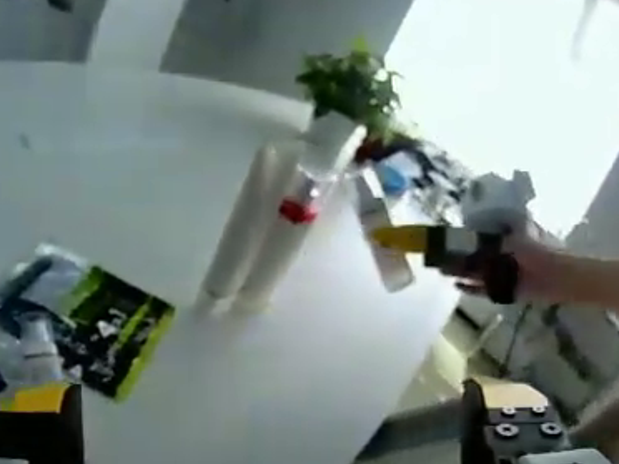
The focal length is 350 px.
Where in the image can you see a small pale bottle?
[35,335]

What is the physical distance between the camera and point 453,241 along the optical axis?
0.311 meters

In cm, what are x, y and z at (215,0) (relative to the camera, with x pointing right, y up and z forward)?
(-77.6, 210.3, 261.7)

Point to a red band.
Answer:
(298, 213)

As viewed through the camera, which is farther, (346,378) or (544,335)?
(544,335)

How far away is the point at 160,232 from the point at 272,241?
16.3 centimetres

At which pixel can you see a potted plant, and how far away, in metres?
(348, 82), 0.987 metres

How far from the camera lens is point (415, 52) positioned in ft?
7.072

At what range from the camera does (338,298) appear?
0.462 metres

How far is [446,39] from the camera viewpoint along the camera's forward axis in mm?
2031

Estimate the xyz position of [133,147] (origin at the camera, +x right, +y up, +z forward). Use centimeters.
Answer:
(-29.8, 14.8, 54.1)

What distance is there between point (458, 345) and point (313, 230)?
176.6 cm

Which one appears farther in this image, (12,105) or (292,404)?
(12,105)

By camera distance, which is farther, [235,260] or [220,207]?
[220,207]

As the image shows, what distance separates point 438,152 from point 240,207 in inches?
59.74

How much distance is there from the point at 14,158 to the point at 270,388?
17.74 inches

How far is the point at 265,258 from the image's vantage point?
33.1 centimetres

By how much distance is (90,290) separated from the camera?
27.6 centimetres

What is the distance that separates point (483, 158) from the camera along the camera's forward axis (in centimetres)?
207.9

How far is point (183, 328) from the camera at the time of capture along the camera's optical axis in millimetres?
304
